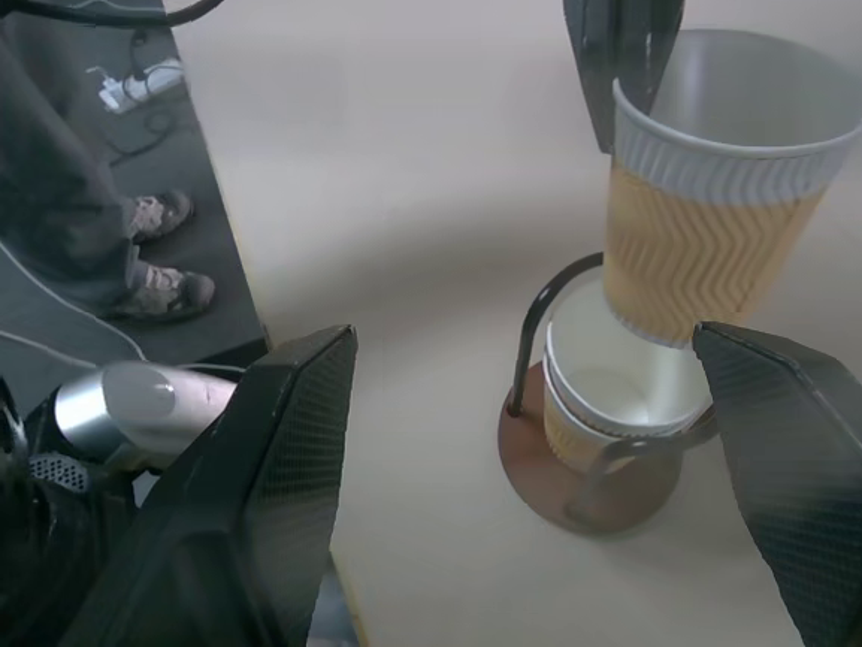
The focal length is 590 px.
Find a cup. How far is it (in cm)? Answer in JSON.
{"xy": [722, 175], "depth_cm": 15.2}
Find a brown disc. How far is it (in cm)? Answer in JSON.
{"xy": [556, 483], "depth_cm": 32.4}
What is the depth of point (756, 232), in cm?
16.6
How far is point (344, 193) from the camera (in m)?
0.442
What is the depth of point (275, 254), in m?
0.412
